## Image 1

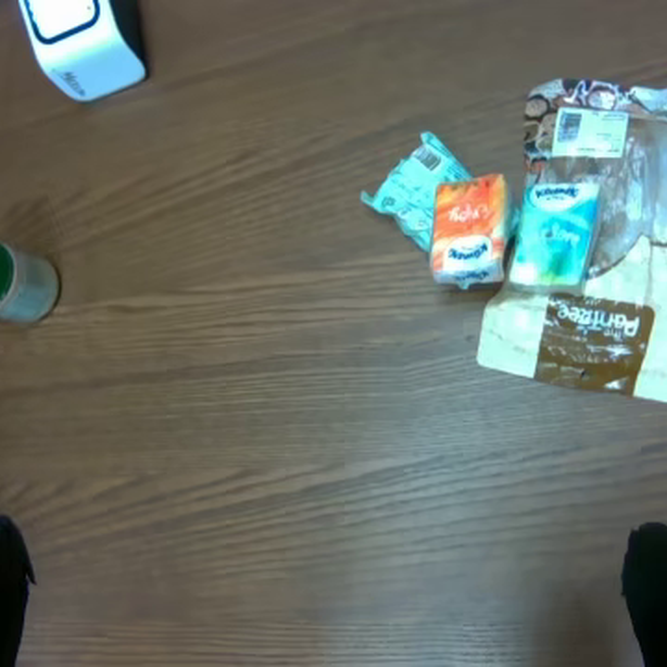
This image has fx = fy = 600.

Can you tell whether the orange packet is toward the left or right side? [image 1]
Right.
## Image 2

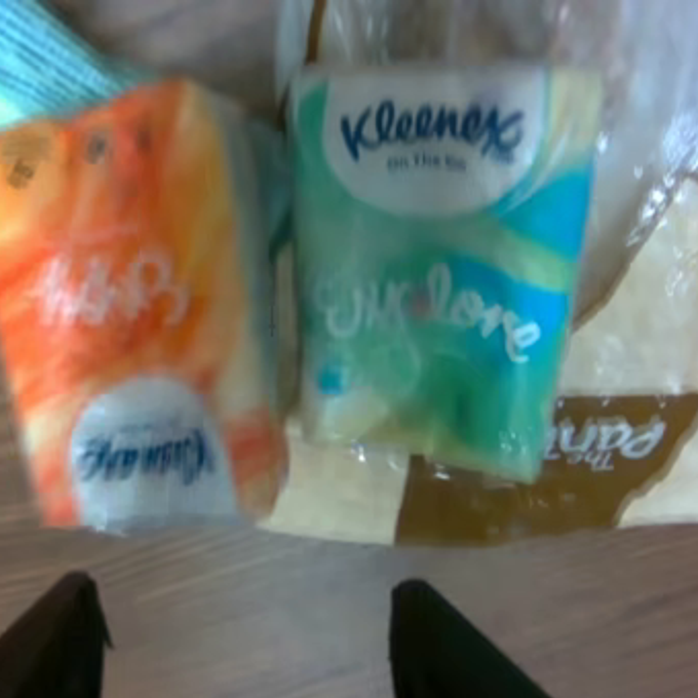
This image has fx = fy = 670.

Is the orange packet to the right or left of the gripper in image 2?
Left.
